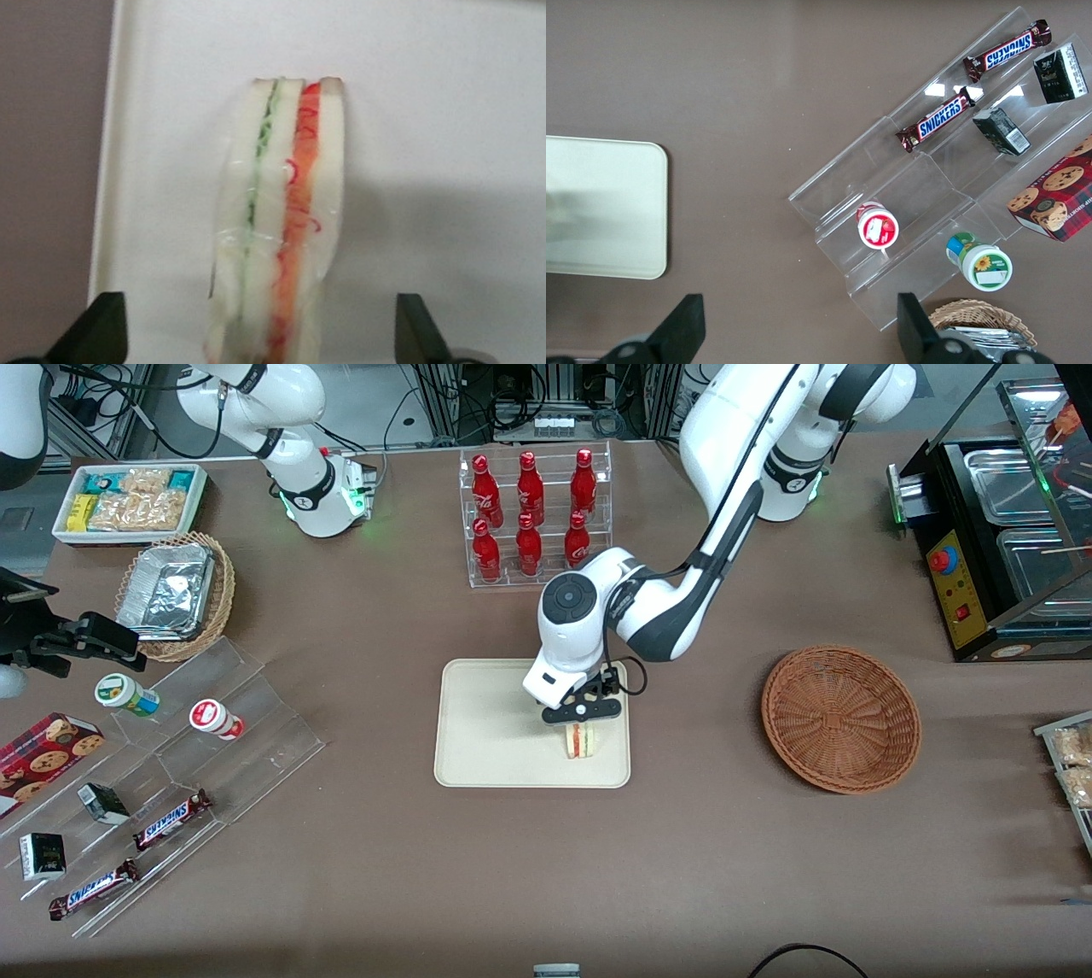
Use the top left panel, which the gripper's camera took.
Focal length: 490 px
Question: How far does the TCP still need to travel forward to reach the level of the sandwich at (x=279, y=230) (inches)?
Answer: ~1 in

